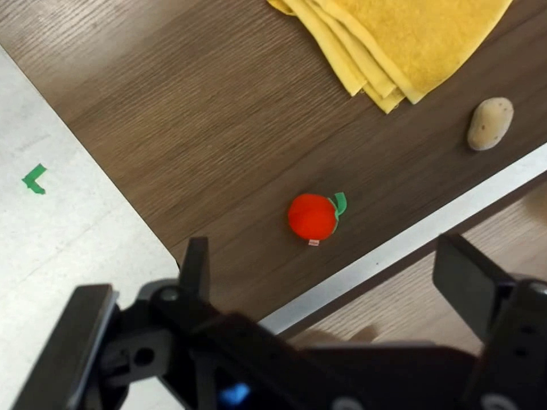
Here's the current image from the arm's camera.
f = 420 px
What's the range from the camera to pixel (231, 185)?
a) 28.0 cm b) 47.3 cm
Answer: b
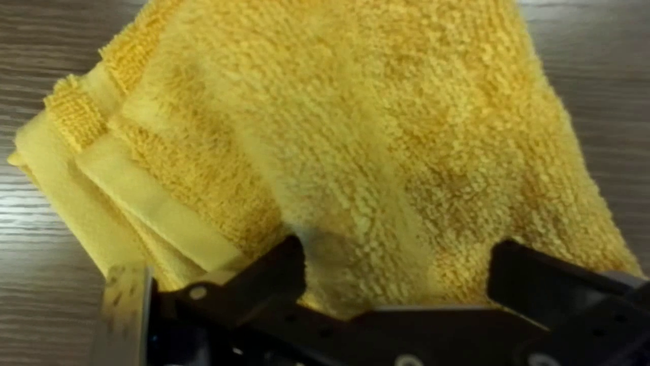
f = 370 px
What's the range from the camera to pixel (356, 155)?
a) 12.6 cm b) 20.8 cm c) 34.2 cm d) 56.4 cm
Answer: a
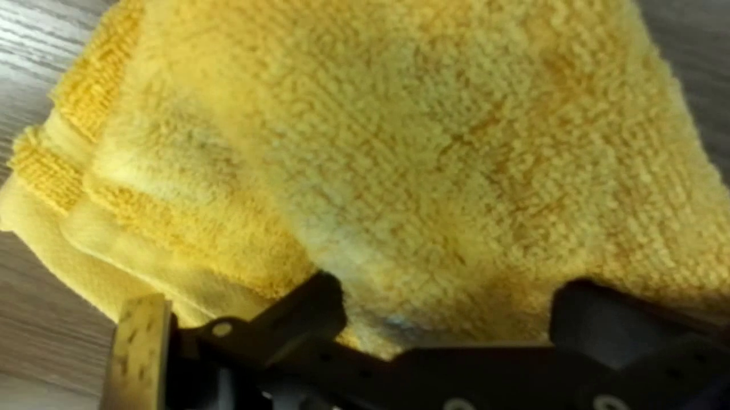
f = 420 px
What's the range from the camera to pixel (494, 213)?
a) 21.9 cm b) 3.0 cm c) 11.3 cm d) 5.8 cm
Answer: c
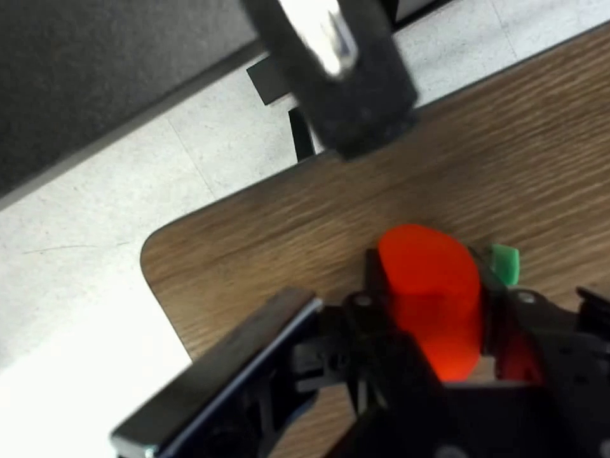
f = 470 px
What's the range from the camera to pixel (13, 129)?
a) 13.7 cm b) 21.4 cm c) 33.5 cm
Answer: a
